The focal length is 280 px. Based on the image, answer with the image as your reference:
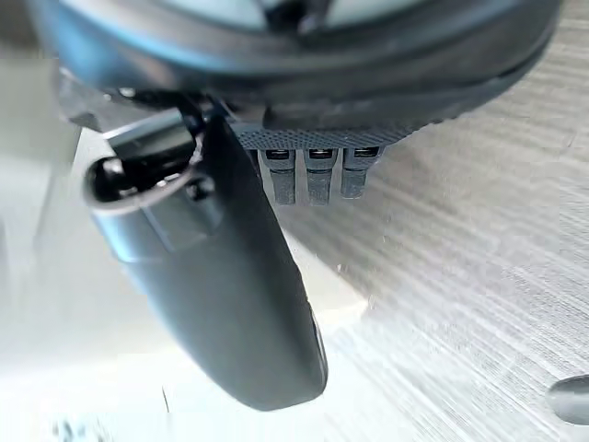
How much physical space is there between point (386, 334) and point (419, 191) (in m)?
0.337

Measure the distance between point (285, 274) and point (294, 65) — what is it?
0.154 feet

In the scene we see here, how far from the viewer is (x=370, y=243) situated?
679mm

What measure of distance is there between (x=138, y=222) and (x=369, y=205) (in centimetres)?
67.1

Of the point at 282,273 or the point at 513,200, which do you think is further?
the point at 513,200

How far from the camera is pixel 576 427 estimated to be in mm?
426

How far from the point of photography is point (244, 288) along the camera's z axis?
6.2 centimetres

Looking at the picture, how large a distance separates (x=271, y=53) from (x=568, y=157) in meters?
0.628

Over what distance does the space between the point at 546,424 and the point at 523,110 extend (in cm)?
55.1

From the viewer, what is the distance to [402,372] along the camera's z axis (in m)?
0.616

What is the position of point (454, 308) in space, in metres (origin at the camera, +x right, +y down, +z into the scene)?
(0.312, 0.165, 0.557)

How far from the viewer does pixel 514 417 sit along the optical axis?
0.483m

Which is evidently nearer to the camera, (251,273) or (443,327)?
(251,273)

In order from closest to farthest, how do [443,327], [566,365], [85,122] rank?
[85,122] < [566,365] < [443,327]

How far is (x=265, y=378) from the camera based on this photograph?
0.246 feet

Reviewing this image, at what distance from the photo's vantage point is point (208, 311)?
0.201 ft

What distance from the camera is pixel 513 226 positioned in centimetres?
50.4

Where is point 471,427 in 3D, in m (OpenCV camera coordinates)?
(0.330, 0.386, 0.525)

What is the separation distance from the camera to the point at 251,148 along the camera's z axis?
8.5cm

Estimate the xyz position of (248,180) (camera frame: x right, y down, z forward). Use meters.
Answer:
(-0.011, -0.010, 0.062)

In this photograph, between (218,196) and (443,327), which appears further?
(443,327)

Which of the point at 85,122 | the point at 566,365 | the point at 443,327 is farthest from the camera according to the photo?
the point at 443,327

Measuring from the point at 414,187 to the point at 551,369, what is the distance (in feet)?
1.317
